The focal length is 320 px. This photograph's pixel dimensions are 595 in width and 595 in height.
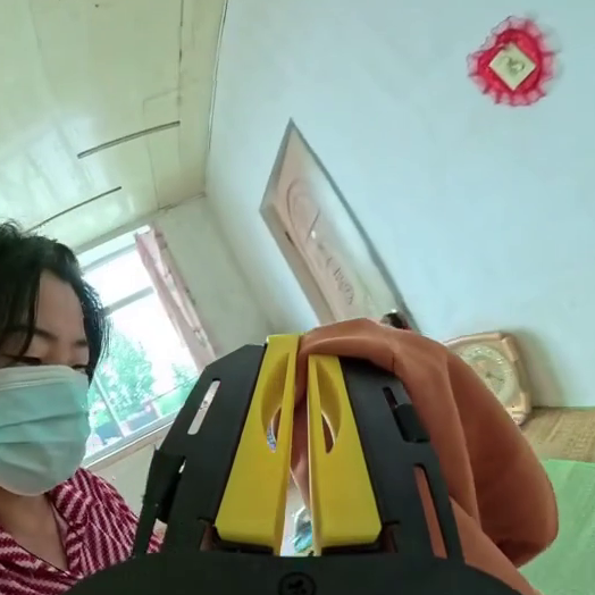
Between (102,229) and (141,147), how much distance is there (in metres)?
0.971

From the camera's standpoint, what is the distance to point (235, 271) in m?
2.895

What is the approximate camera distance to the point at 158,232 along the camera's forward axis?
9.047ft

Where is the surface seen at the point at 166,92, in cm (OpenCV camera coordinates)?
(-81.9, -135.2, 173.5)

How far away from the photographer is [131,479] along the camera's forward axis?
2075mm

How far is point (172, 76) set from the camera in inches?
64.74

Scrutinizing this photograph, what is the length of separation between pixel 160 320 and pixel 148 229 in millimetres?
873

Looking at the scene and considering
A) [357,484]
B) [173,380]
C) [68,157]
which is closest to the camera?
[357,484]

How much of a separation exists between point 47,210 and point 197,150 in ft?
4.201

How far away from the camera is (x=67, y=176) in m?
1.831

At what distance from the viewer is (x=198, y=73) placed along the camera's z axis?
1735 millimetres

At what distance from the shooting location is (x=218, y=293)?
2.788 metres

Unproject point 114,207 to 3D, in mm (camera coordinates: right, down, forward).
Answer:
(-1553, -821, 2417)

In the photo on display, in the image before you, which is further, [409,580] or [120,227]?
[120,227]

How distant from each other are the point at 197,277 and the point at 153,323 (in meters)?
0.579

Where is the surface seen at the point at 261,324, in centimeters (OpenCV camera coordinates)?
(-32.1, 23.5, 281.6)

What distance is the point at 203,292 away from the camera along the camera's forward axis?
9.048 feet

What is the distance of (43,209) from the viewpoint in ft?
6.261

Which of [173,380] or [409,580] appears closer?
[409,580]

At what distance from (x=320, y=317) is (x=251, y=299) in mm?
915

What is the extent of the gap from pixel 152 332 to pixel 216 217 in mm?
1237

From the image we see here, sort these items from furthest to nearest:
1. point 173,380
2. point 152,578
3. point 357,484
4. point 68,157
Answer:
point 173,380 → point 68,157 → point 357,484 → point 152,578

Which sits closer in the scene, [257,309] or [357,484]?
[357,484]
